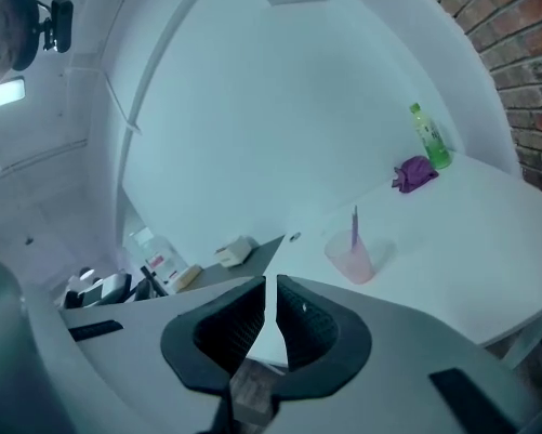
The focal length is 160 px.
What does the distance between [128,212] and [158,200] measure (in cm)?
172.0

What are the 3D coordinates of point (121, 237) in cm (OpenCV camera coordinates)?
(-337.0, 56.4, 291.5)

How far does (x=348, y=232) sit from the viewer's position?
323 mm

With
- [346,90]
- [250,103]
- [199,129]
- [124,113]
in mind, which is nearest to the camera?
[346,90]

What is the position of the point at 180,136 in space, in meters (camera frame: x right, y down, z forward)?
(-0.557, -0.480, 0.836)

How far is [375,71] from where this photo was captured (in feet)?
1.23

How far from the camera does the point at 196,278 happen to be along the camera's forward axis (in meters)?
1.28

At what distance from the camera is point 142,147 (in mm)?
1048

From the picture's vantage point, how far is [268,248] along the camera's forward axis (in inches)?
33.24

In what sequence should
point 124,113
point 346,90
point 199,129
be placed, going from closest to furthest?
point 346,90, point 199,129, point 124,113

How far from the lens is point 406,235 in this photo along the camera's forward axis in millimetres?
310

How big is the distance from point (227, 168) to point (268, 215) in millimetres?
330

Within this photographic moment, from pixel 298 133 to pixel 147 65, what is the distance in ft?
3.53

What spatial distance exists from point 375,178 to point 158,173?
4.612 feet

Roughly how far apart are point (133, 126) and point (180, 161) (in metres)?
0.64

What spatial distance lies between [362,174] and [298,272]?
43.5cm

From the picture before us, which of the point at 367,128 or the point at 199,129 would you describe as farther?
the point at 199,129

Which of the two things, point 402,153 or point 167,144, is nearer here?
point 402,153

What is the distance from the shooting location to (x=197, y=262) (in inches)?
55.67

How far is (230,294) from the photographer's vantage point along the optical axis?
3.10 inches

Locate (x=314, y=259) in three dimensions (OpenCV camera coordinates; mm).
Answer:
(134, 133, 499)

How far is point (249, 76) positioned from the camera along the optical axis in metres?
0.54

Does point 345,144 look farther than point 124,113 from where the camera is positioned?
No
